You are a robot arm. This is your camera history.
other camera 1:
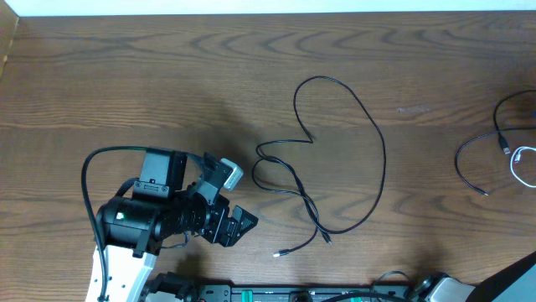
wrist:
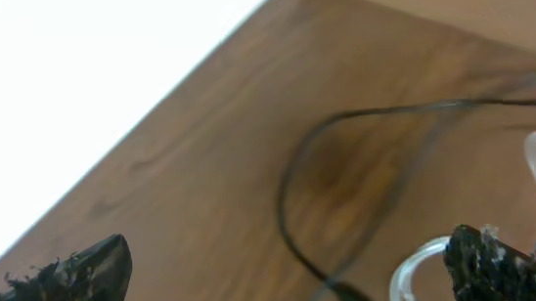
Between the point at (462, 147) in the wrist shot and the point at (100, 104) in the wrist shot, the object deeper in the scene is the point at (100, 104) in the wrist shot.
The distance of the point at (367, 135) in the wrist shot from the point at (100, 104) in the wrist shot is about 37.8 centimeters.
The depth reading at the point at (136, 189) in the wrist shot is 43.3 centimeters.
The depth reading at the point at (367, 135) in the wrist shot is 33.2 centimeters.
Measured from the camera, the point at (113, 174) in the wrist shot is 46.5 centimeters away.
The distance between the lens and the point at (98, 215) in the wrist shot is 43.7 centimeters.
